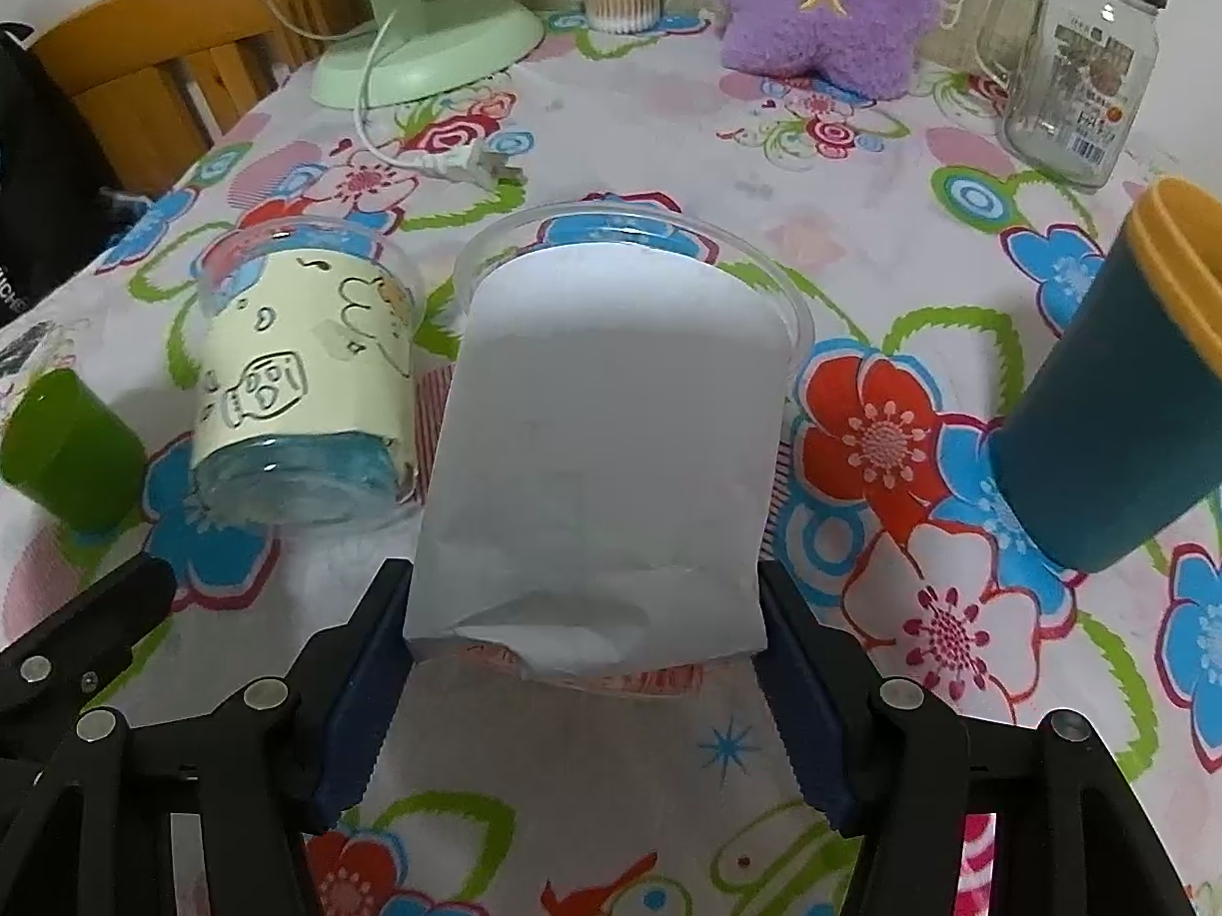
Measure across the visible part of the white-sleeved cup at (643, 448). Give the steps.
True span ≈ 5.8 cm
Edge pixels: (443, 419), (775, 468)
Span in the image = √((775 - 443)² + (468 - 419)²) = 336 px
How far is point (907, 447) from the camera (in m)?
0.177
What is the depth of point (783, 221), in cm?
24.1
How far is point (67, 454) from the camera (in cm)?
16.0
